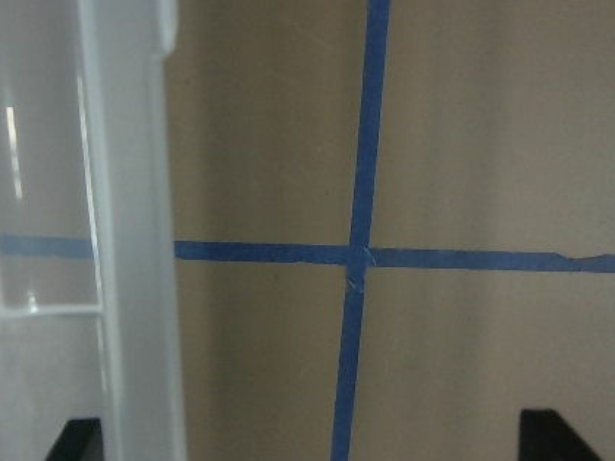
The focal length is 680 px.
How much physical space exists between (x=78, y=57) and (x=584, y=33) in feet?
0.764

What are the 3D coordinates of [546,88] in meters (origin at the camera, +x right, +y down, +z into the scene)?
(0.112, -0.067, 0.327)

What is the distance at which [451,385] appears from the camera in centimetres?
37.2

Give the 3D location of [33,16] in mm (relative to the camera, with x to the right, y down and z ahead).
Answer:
(-122, -95, 290)

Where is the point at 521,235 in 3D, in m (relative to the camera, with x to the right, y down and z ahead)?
(0.106, 0.002, 0.349)

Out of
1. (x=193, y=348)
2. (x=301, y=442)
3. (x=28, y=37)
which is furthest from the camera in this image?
(x=301, y=442)

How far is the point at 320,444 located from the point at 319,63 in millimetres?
201

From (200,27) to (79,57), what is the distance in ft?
0.185

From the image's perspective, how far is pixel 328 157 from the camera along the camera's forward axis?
1.068 feet

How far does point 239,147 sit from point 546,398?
21.3cm

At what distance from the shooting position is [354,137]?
324mm

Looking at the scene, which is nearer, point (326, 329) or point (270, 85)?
point (270, 85)

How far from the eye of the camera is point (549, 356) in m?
0.373

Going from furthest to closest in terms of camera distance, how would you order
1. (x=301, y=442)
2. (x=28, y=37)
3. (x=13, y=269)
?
(x=301, y=442)
(x=13, y=269)
(x=28, y=37)

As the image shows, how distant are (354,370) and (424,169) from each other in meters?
0.111

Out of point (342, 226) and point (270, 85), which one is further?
point (342, 226)

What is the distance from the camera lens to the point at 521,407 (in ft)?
1.250

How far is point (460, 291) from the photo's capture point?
35.5cm

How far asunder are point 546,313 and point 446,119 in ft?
0.383

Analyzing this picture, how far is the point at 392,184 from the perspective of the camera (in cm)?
33.3

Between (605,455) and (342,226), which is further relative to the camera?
(605,455)

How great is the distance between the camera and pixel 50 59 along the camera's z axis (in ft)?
0.973

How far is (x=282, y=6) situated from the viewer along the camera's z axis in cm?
30.1
